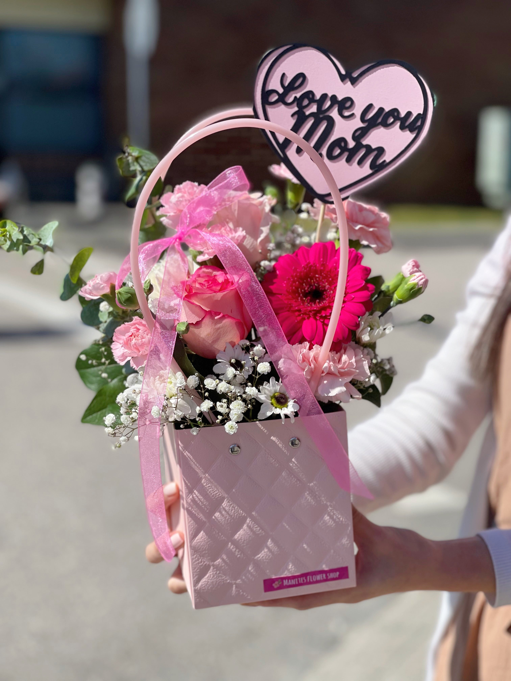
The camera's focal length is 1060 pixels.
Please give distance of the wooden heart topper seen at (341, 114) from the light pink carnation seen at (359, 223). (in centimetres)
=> 8.4
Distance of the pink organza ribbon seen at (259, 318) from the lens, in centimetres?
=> 77.7
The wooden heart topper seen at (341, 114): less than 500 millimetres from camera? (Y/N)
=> N
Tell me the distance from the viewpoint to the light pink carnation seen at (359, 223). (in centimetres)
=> 82.9
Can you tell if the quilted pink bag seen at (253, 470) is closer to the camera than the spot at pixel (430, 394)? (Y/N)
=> Y
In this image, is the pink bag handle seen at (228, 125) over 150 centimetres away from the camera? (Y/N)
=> N
